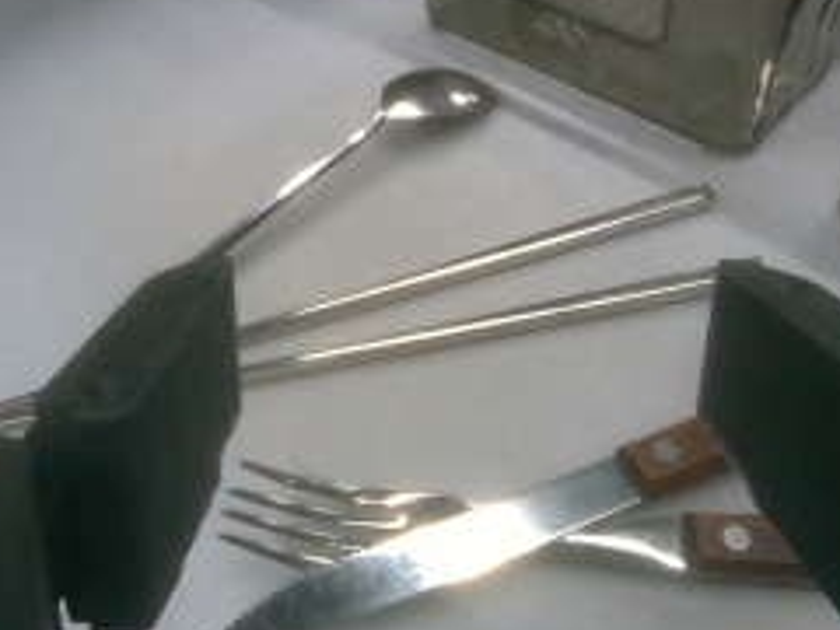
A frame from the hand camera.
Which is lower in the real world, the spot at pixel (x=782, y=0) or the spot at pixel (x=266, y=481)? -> the spot at pixel (x=266, y=481)
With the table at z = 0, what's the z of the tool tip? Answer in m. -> approximately 0.093 meters
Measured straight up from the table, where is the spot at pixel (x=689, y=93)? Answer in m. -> approximately 0.021 meters
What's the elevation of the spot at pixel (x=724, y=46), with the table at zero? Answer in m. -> approximately 0.042 meters
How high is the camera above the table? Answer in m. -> approximately 0.184 meters
